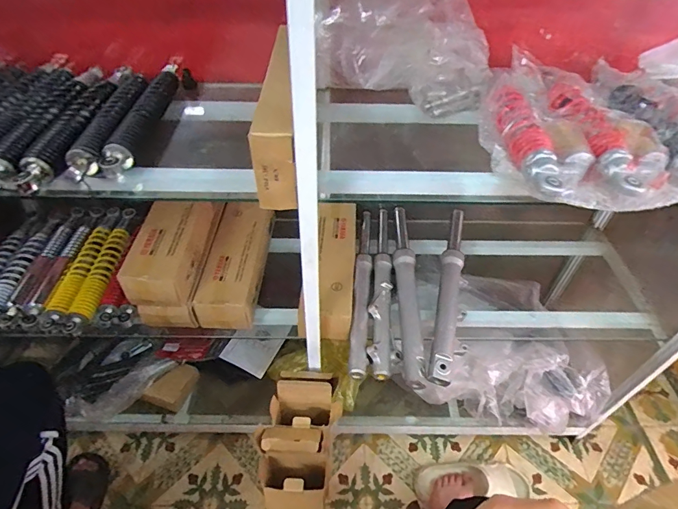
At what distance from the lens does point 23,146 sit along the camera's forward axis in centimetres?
58.9

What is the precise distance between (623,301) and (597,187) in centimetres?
58.5

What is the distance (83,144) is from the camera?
0.583m

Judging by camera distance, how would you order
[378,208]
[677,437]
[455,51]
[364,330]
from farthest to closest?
[677,437] > [378,208] > [364,330] > [455,51]

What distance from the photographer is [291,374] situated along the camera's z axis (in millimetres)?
825

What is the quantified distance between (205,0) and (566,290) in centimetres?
118.0

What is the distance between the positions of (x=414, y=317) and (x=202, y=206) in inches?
20.02

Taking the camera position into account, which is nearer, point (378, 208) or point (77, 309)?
point (77, 309)

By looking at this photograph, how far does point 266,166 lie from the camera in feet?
1.657

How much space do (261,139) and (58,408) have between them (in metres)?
0.895

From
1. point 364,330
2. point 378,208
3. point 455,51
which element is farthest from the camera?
point 378,208

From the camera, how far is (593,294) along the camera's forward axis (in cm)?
110.0

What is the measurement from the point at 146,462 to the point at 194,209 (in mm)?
734

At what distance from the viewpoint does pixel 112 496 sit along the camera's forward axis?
1.033 meters

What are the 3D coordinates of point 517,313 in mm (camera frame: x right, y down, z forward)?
(382, 127, 871)

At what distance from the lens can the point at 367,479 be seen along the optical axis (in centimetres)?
107.6

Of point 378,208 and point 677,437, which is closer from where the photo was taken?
point 378,208

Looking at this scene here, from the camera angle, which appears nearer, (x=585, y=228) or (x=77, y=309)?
(x=77, y=309)

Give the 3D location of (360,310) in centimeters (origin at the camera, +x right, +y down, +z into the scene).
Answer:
(4.4, 11.4, 83.0)

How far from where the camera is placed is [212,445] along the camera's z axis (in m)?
1.125

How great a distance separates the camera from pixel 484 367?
0.935 metres

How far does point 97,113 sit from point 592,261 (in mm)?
1210

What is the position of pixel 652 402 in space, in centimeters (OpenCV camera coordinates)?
(95.1, 45.0, 123.5)
